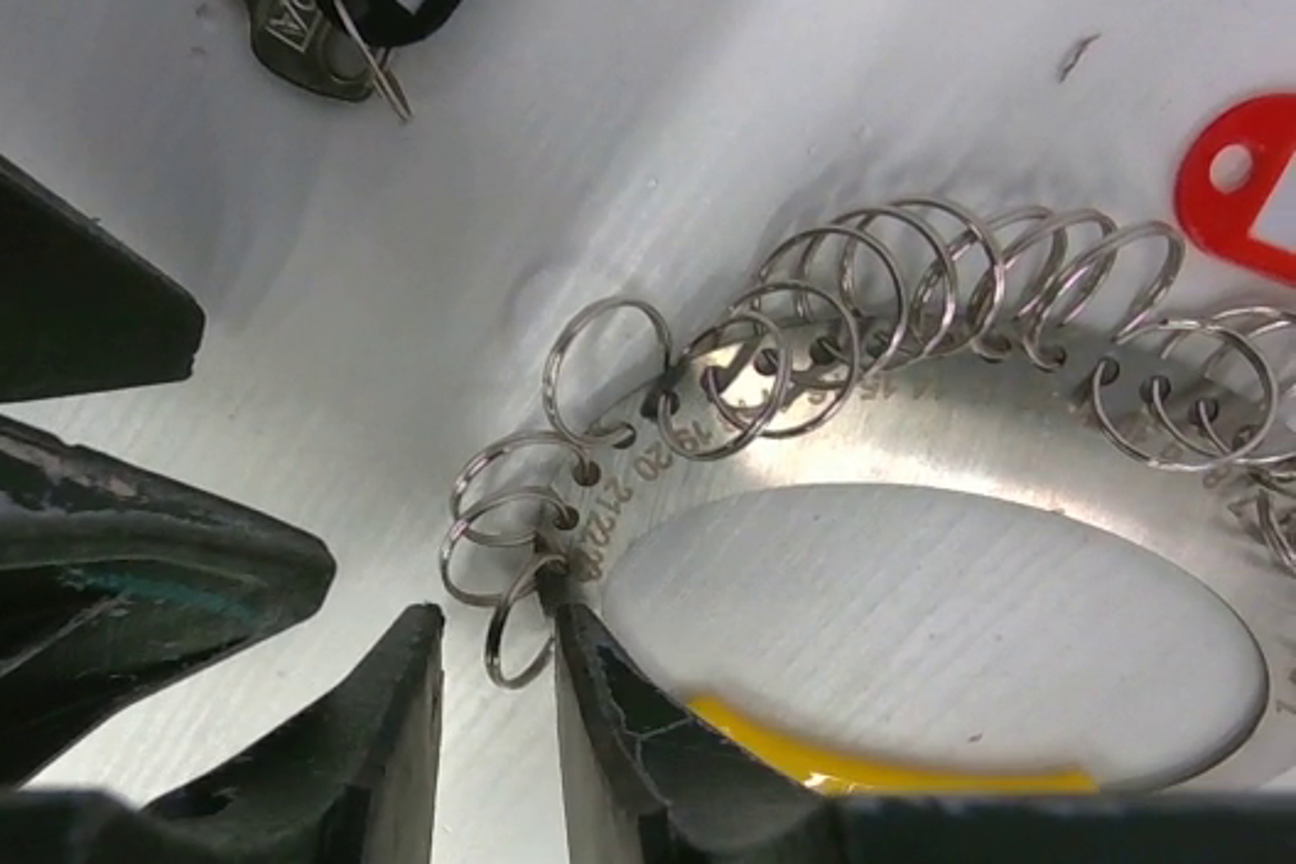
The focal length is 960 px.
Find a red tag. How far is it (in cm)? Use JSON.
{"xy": [1238, 168], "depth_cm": 12.9}
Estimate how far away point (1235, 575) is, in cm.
14.9
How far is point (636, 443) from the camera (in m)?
0.149
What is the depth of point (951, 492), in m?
0.148
